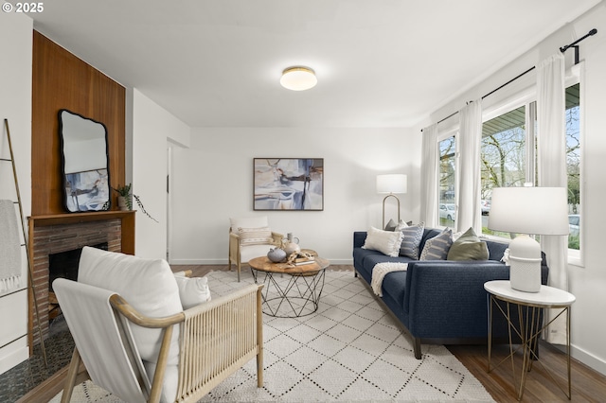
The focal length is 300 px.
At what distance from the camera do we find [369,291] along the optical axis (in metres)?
3.83

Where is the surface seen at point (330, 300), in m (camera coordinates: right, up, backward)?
(0.33, -1.17, -3.54)

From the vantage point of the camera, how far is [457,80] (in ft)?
11.3

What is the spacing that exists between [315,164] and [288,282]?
7.52 ft

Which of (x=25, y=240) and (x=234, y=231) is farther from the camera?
(x=234, y=231)

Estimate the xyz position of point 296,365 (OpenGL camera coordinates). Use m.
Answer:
(-0.04, -1.18, -2.15)

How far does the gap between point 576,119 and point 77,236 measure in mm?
4550

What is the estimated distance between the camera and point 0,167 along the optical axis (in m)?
2.08

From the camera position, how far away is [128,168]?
144 inches

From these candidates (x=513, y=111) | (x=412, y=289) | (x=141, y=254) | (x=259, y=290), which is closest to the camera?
(x=259, y=290)

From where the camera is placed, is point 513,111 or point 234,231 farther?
point 234,231

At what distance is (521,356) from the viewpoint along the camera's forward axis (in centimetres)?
227

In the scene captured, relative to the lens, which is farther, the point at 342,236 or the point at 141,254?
the point at 342,236

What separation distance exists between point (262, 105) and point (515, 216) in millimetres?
3450

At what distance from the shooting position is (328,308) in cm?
327

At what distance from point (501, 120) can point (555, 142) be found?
109cm

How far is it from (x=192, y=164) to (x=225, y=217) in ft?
3.79

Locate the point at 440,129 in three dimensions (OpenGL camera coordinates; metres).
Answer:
(2.07, 1.09, -4.49)

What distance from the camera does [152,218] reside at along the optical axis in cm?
411

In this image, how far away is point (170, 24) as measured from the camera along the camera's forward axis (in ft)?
7.63

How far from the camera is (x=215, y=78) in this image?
3393mm

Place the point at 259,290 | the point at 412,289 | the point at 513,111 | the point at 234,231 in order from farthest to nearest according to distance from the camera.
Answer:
the point at 234,231 > the point at 513,111 > the point at 412,289 > the point at 259,290

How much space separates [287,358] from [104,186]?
263 cm
